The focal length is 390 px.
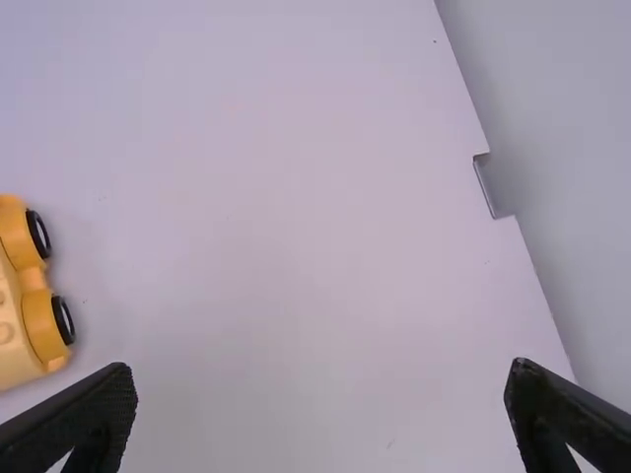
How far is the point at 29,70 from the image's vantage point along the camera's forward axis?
0.24m

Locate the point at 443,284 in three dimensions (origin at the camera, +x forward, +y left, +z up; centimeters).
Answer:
(32.2, -10.5, -3.6)

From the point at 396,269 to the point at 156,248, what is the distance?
0.582ft

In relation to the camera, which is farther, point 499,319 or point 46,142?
point 499,319

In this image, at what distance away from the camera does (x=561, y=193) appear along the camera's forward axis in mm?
353

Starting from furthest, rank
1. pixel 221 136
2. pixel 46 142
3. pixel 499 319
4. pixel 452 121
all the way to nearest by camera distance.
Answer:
pixel 452 121, pixel 499 319, pixel 221 136, pixel 46 142

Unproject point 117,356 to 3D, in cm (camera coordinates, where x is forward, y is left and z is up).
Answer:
(21.9, 11.4, -6.6)

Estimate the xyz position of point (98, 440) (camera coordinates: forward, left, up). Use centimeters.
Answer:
(8.2, 4.7, -4.3)

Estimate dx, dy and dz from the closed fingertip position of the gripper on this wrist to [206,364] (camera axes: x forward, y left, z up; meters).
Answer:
(0.142, 0.068, -0.041)

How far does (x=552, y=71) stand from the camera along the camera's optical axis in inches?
13.34

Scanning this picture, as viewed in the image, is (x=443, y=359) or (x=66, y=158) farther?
(x=443, y=359)

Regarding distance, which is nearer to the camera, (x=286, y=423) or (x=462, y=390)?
(x=286, y=423)

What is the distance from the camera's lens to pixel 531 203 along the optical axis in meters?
0.38

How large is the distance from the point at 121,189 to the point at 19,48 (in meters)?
0.11

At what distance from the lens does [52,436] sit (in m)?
0.07

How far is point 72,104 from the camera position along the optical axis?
24.1 centimetres

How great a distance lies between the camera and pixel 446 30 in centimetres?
42.5

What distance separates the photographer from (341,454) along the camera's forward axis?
256 mm

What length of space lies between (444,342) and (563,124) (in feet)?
0.72

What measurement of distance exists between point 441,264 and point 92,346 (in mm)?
259

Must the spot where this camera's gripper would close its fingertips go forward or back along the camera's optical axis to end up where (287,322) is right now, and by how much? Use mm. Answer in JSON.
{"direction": "forward", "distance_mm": 168}

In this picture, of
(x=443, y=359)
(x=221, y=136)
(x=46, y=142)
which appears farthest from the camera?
(x=443, y=359)

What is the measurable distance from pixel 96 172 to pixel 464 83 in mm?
349

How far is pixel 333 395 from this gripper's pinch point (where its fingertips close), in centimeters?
18.3

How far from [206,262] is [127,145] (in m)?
0.09

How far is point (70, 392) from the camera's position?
0.07 metres

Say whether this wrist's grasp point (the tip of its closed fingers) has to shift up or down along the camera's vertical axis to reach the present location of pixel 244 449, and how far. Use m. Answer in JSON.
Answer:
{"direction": "down", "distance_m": 0.092}
